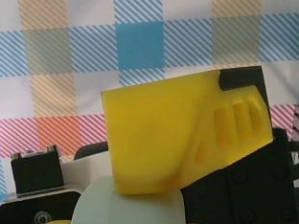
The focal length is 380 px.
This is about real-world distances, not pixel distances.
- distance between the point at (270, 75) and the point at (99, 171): 61 cm
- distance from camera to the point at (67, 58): 70 cm
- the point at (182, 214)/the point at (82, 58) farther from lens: the point at (82, 58)
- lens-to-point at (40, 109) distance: 74 cm
